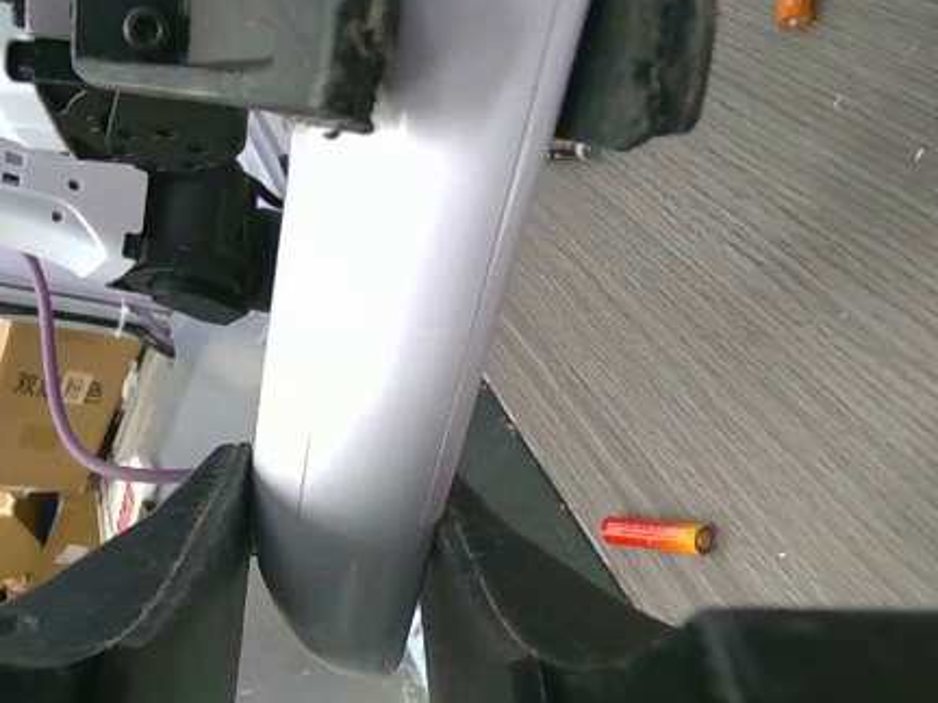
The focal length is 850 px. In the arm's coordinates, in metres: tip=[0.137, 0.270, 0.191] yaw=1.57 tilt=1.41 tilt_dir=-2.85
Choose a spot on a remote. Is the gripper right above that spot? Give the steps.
Remote: at (402, 254)
Going straight down, the gripper lands at: (904, 543)
Offset right in the picture: about 0.062 m, ignoring height (the point only appears left of the landing spot because of the viewpoint)
Offset up in the picture: about 0.006 m
Picture right, in the arm's axes = (cos(yaw), sin(yaw)) = (cos(1.57), sin(1.57)) = (0.001, 1.000)
Picture up, in the arm's axes = (-sin(yaw), cos(yaw)) = (-1.000, 0.001)
Move = offset right * picture right + offset up * picture up = 0.062 * (0.001, 1.000) + 0.006 * (-1.000, 0.001) = (-0.006, 0.062) m
Goal = tip + move = (0.137, 0.270) + (-0.006, 0.062) = (0.131, 0.332) m
Distance to move = sqrt((-0.006)^2 + 0.062^2) = 0.062 m
Lined up (within 0.02 m)? 0.062 >= 0.02, so no
